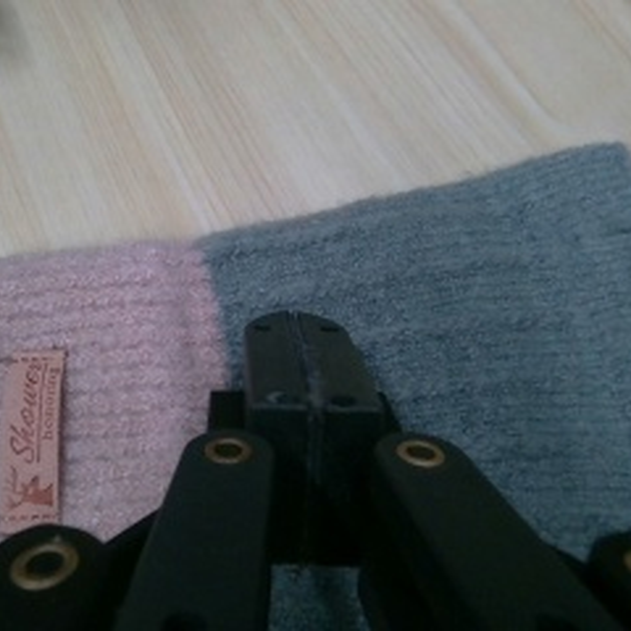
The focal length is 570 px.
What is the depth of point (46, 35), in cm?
15.5
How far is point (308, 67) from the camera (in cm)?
14.6
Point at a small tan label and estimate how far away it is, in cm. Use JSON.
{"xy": [35, 372], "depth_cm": 12.3}
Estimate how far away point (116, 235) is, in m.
0.133
